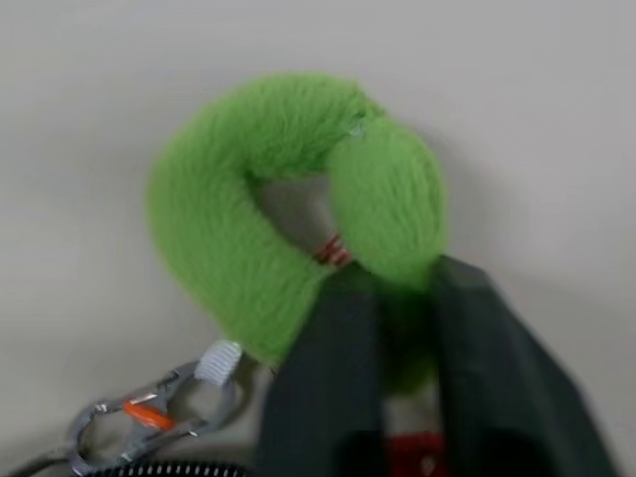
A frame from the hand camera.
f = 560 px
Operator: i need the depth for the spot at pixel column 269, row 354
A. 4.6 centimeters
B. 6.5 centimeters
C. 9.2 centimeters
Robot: C. 9.2 centimeters
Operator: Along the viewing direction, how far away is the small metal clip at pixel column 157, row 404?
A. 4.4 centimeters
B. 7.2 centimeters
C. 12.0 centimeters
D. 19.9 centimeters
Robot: C. 12.0 centimeters
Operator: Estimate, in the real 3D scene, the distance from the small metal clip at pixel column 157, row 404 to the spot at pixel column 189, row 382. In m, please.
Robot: 0.008 meters.
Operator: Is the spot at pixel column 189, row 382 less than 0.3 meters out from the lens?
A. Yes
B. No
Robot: A. Yes
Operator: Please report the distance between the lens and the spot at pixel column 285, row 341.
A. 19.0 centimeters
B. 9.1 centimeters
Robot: B. 9.1 centimeters
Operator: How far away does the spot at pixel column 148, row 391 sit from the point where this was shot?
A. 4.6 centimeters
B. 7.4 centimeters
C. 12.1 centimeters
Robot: C. 12.1 centimeters
